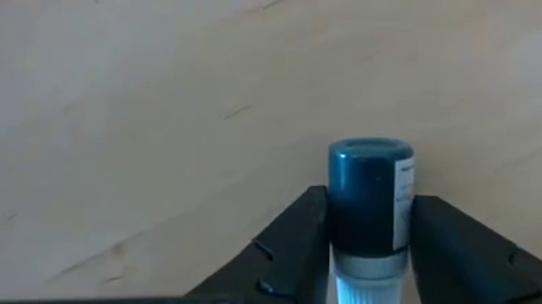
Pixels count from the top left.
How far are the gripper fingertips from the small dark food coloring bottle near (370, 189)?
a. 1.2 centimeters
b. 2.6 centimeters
a
